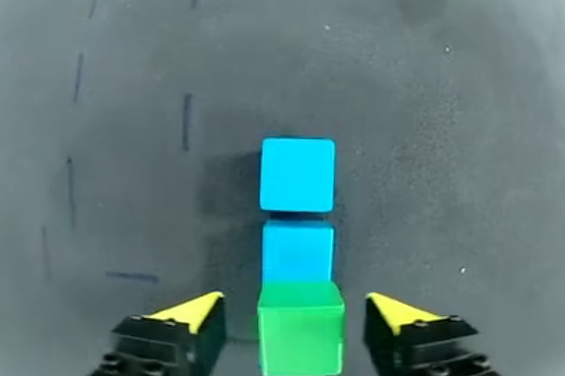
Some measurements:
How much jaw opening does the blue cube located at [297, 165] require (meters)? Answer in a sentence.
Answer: The physical width of the blue cube located at [297, 165] comes out to 0.029 meters.
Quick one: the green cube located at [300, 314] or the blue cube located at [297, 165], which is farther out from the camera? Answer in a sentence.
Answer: Between the green cube located at [300, 314] and the blue cube located at [297, 165], the one that lies farther from the camera is the blue cube.
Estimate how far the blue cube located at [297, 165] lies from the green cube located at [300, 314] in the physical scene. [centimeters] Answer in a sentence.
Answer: The green cube located at [300, 314] and the blue cube located at [297, 165] are 5.9 centimeters apart.
